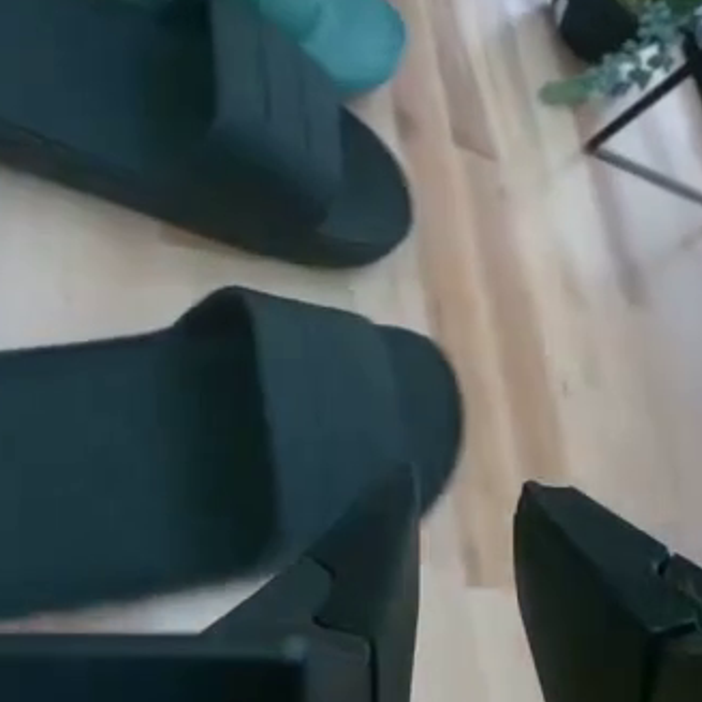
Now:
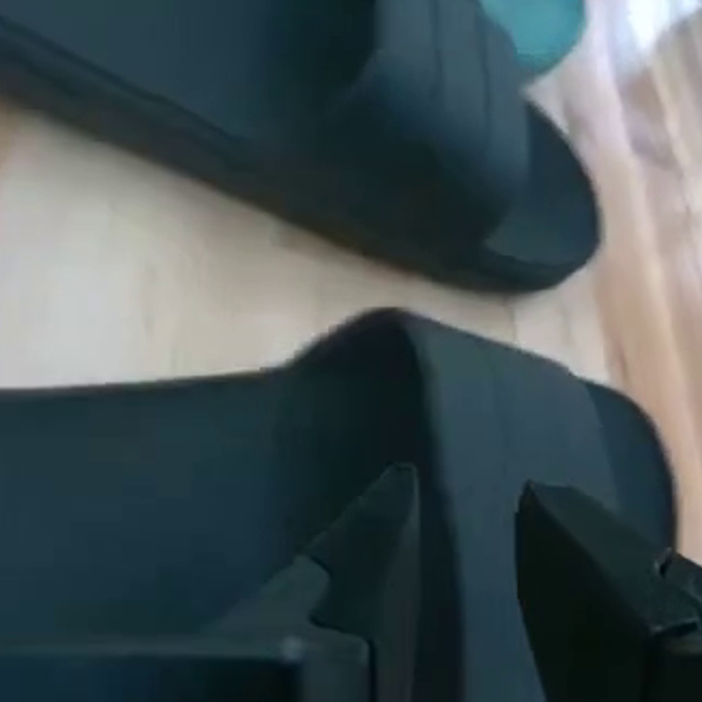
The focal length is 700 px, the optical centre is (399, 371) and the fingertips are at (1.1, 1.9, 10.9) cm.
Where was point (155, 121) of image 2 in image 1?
[64, 157]
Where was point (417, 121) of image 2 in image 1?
[252, 151]
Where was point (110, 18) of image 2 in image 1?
[23, 83]
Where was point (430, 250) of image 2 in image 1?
[275, 238]
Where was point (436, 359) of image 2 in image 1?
[262, 324]
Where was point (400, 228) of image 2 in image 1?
[251, 223]
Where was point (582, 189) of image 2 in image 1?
[398, 184]
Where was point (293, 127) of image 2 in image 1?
[166, 156]
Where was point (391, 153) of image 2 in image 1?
[237, 173]
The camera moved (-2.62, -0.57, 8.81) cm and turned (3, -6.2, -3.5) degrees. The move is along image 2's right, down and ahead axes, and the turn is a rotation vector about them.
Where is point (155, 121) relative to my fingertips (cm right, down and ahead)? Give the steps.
Same point in image 1: (64, 157)
Lens distortion: small
With the camera's turn undone = (64, 157) rotated by (-3, 6.2, 3.5) degrees = (168, 188)
Disparity in y = 188 - 121 = 67 px
Pixels from centre = 188 - 371 = -183 px
Depth = (focal length · move down - pixels from centre · move ahead) / disparity = (700 · (-0.57) - (-183) · 8.81) / 67 = (-399 - (-1612.23)) / 67 = 1213.23 / 67 = 18.1 cm
Right of the camera = (x - centre x) · depth / focal length = (155 - 399) · 18.1 / 700 = -6.3 cm
Down from the camera = (y - centre y) · depth / focal length = (121 - 371) · 18.1 / 700 = -6.5 cm
Offset = (right, down, depth) - fingertips = (-6.3, -6.5, 18.1) - (1.1, 1.9, 10.9) = (-7.4, -8.4, 7.2) cm
If I closed now, would that point be between the fingertips? no
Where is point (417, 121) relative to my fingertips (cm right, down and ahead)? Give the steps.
Same point in image 1: (252, 151)
Lens distortion: small
With the camera's turn undone = (252, 151) rotated by (-3, 6.2, 3.5) degrees = (343, 188)
Disparity in x = 343 - 417 = -74 px
Pixels from centre = 343 - 399 = -56 px
Depth = (focal length · move right - pixels from centre · move ahead) / disparity = (700 · (-2.62) - (-56) · 8.81) / (-74) = (-1834 - (-493.36)) / (-74) = -1340.64 / (-74) = 18.1 cm
Right of the camera = (x - centre x) · depth / focal length = (417 - 399) · 18.1 / 700 = 0.5 cm
Down from the camera = (y - centre y) · depth / focal length = (121 - 371) · 18.1 / 700 = -6.5 cm
Offset = (right, down, depth) - fingertips = (0.5, -6.5, 18.1) - (1.1, 1.9, 10.9) = (-0.6, -8.4, 7.2) cm
If I closed now, would that point be between the fingertips? no
